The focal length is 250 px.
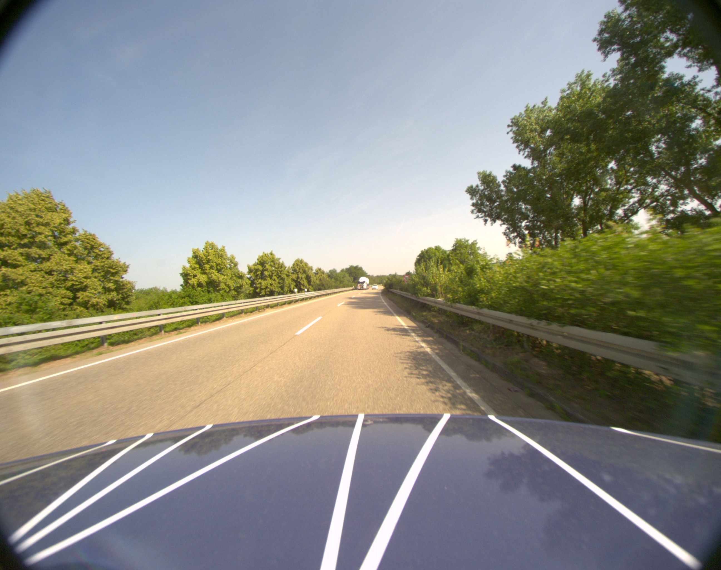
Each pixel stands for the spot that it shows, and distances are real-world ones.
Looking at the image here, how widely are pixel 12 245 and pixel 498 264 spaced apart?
938 inches

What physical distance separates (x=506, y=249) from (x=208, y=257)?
3162 cm

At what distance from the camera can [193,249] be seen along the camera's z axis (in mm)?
29832

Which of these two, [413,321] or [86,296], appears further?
[86,296]

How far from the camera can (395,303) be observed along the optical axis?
65.0 ft

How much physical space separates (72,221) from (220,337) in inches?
671

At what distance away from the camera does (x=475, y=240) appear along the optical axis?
5582 centimetres

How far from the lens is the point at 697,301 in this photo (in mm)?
2288

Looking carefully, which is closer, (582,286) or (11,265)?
(582,286)

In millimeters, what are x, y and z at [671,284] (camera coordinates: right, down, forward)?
(2848, -30, 2327)

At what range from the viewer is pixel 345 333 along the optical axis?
884 centimetres

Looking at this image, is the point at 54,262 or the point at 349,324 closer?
the point at 349,324

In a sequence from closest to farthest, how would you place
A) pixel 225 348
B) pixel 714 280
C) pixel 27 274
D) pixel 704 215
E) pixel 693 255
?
1. pixel 714 280
2. pixel 693 255
3. pixel 225 348
4. pixel 27 274
5. pixel 704 215

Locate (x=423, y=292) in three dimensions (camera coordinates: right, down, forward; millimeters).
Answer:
(2745, 196, 11299)

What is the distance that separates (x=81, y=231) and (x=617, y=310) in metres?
24.7

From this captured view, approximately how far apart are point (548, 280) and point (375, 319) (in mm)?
8168

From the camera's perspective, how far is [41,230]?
47.6ft

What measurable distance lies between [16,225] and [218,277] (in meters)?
14.2

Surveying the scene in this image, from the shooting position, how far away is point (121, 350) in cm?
772

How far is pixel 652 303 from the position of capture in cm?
227

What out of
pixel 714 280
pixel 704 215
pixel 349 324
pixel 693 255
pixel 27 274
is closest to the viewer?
pixel 714 280

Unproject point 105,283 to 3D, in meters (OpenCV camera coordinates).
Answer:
(-19.80, -0.31, 19.56)

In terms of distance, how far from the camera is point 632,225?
2772cm
